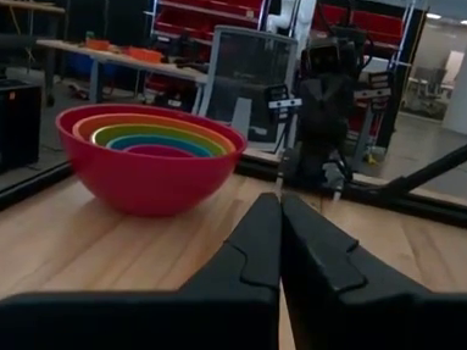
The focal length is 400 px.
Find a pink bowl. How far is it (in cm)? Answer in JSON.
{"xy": [149, 185], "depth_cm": 46.5}
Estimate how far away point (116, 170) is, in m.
0.450
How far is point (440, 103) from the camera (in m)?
4.646
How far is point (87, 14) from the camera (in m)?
3.652
